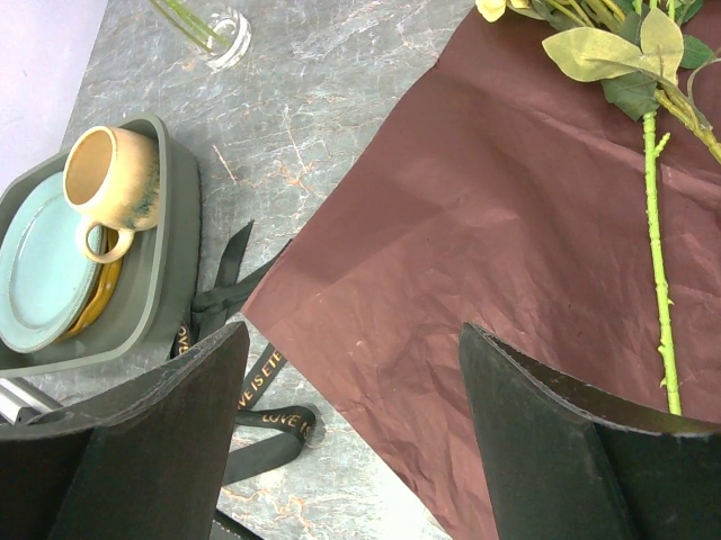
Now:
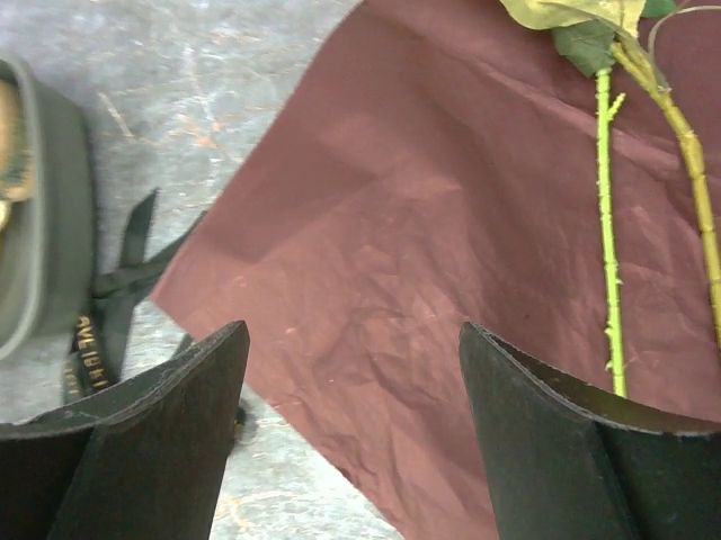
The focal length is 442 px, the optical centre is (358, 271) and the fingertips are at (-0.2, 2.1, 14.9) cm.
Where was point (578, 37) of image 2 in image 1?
[624, 87]
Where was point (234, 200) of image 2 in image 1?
[317, 230]
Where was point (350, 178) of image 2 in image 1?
[419, 210]
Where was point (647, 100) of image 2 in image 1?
[692, 139]
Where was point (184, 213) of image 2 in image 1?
[273, 241]
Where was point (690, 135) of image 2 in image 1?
out of view
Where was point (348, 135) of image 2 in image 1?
[418, 174]
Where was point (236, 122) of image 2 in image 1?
[322, 165]
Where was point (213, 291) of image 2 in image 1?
[294, 307]
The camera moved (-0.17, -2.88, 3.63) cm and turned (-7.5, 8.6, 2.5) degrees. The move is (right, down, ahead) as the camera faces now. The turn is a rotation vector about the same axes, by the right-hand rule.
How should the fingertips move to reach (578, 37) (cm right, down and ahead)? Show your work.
Match in image 1: (624, 87)
Lens distortion: small
With the camera's turn undone = (624, 87) rotated by (7.5, -8.6, -2.5) degrees = (545, 22)
Parallax in x = 545 − 578 = -33 px
Pixels from centre = 545 − 358 = 187 px
Depth = (focal length × move right − pixels from centre × move ahead) / parallax = (442 × (-0.17) − 187 × 3.63) / (-33) = (-75.14 − 678.81) / (-33) = -753.95 / (-33) = 22.8 cm
Right of the camera ≈ 11.5 cm
Down from the camera ≈ -12.3 cm
Offset = (right, down, depth) − fingertips = (11.5, -12.3, 22.8) − (-0.2, 2.1, 14.9) = (11.7, -14.4, 7.9) cm
Would the fingertips close on that exact spot? no
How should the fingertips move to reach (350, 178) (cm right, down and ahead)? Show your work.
Match in image 1: (419, 210)
Lens distortion: small
With the camera's turn undone = (419, 210) rotated by (7.5, -8.6, -2.5) degrees = (349, 149)
Parallax in y = 149 − 178 = -29 px
Pixels from centre = 149 − 271 = -122 px
Depth = (focal length × move down − pixels from centre × move ahead) / parallax = (442 × (-2.88) − (-122) × 3.63) / (-29) = (-1272.96 − (-442.86)) / (-29) = -830.1 / (-29) = 28.6 cm
Right of the camera = (x − centre x) × depth / focal length = (350 − 358) × 28.6 / 442 = -0.5 cm
Down from the camera = (y − centre y) × depth / focal length = (178 − 271) × 28.6 / 442 = -6.0 cm
Offset = (right, down, depth) − fingertips = (-0.5, -6.0, 28.6) − (-0.2, 2.1, 14.9) = (-0.3, -8.1, 13.7) cm
Would the fingertips close on that exact spot? no
